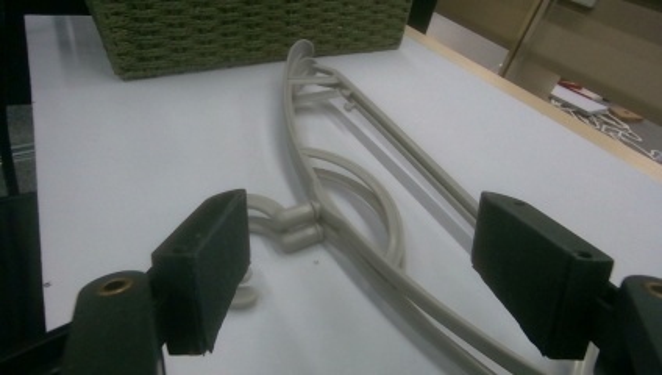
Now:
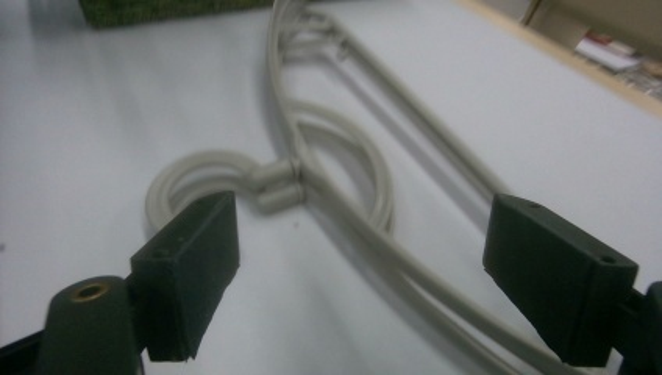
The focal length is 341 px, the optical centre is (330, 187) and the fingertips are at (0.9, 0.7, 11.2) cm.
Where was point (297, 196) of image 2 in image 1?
[317, 236]
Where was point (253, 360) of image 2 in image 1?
out of view
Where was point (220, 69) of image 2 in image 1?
[237, 118]
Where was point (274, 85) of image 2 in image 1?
[290, 132]
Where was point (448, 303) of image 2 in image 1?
[452, 327]
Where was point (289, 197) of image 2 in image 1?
[310, 237]
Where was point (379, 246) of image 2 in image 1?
[392, 278]
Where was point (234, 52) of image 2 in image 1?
[248, 102]
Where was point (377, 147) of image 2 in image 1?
[386, 191]
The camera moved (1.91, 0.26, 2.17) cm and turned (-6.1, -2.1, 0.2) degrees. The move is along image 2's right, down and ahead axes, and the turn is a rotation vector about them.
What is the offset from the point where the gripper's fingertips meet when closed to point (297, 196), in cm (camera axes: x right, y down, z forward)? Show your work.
Same point in image 1: (317, 236)
Lens distortion: small
Without the rotation = (317, 236) rotated by (6.1, 2.1, -0.2) degrees = (330, 199)
Parallax in x = 330 − 297 = 33 px
Pixels from centre = 330 − 330 = 0 px
Depth = (focal length × move right − pixels from centre × move ahead) / parallax = (341 × 1.91 − 0 × 2.17) / 33 = (651.31 − 0) / 33 = 651.31 / 33 = 19.7 cm
Right of the camera = (x − centre x) × depth / focal length = (297 − 330) × 19.7 / 341 = -1.9 cm
Down from the camera = (y − centre y) × depth / focal length = (196 − 187) × 19.7 / 341 = 0.5 cm
Offset = (right, down, depth) − fingertips = (-1.9, 0.5, 19.7) − (0.9, 0.7, 11.2) = (-2.8, -0.2, 8.5) cm
Would closing now pinch that exact spot? no
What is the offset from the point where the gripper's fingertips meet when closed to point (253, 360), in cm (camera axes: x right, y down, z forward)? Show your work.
Same point in image 1: out of view, so can't triangulate
Depth by eye ≈ 14.9 cm
Right of the camera = (x − centre x) × depth / focal length = (253 − 330) × 14.9 / 341 = -3.4 cm
Down from the camera = (y − centre y) × depth / focal length = (360 − 187) × 14.9 / 341 = 7.6 cm
Offset = (right, down, depth) − fingertips = (-3.4, 7.6, 14.9) − (0.9, 0.7, 11.2) = (-4.3, 6.9, 3.7) cm
Would closing now pinch that exact spot? no
